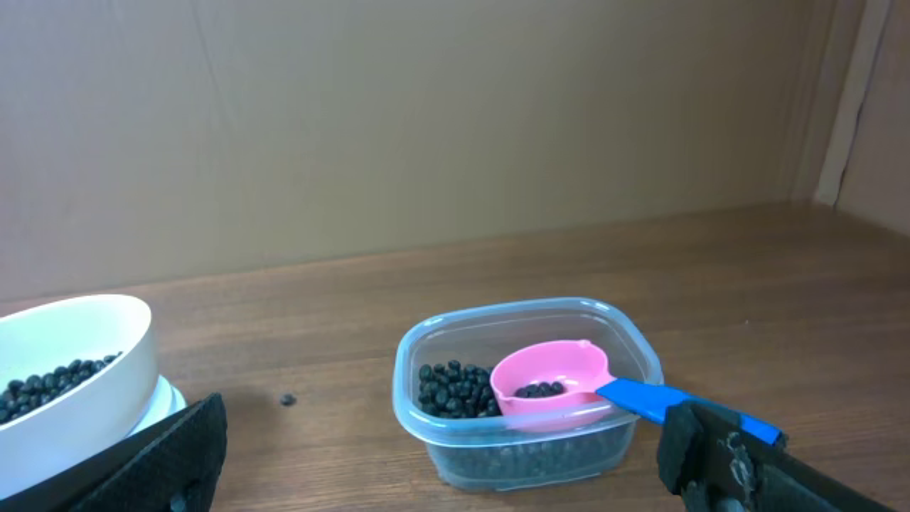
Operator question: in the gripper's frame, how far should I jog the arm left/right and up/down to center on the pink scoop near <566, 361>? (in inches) Right by 3.1 inches, down by 5.0 inches
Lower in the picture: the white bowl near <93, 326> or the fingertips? The fingertips
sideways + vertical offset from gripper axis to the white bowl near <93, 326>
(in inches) Left by 11.4 inches, down by 5.3 inches
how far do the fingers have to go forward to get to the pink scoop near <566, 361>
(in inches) 7.4 inches
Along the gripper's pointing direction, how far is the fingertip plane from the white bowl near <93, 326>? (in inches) 9.4 inches
